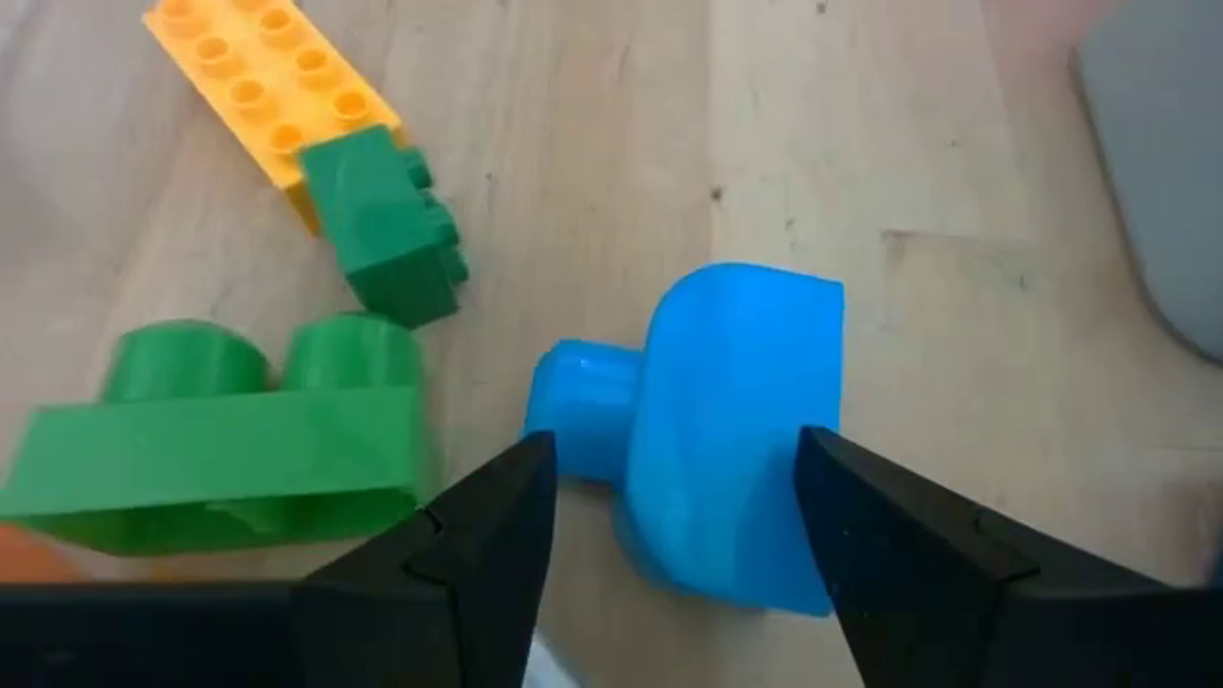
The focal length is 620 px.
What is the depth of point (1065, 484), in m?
0.13
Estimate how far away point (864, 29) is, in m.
0.17
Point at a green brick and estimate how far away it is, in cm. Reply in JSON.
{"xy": [211, 430], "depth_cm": 9.1}
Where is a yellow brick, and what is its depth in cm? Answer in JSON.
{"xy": [268, 79], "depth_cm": 12.5}
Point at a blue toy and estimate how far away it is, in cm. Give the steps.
Position in the image: (734, 450)
Edge pixels: (674, 584), (689, 273)
Size in pixels = sqrt((689 - 674)^2 + (584 - 273)^2) = 311 px
True size ≈ 5.1 cm
Distance = focal length * true size / size in pixels = 620 * 5.1 / 311 = 10.2 cm
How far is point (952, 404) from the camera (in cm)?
13.6
